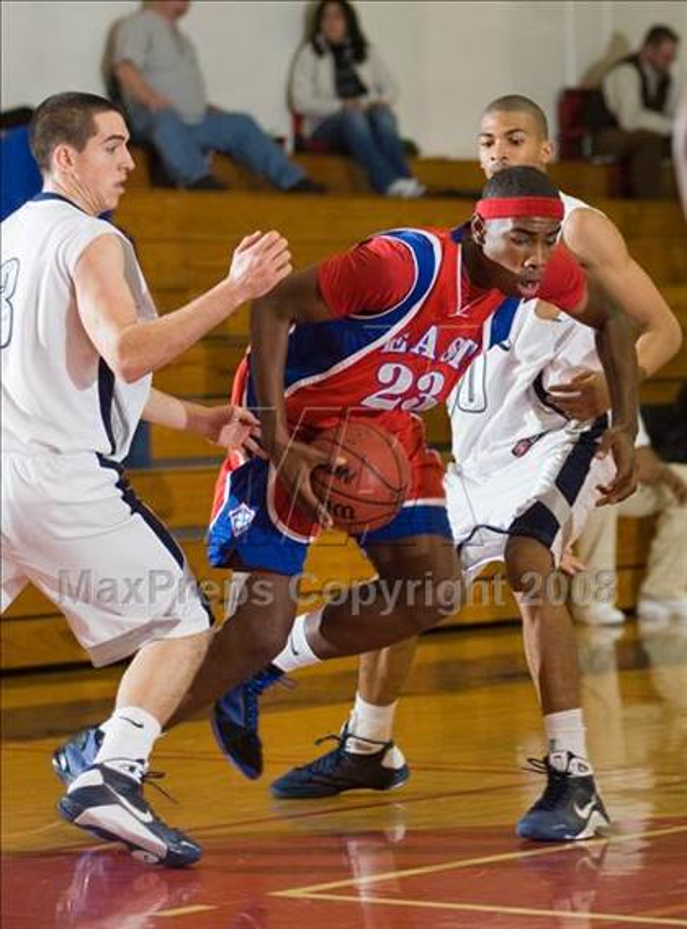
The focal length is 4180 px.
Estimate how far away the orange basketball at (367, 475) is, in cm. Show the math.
Edges: (361, 415), (361, 534)
Physical size ≈ 28.6 cm
Size in pixels = 534 - 415 = 119 px
Distance from the camera = focal length · physical size / size in pixels = 4180 · 28.6 / 119 = 1004.6 cm
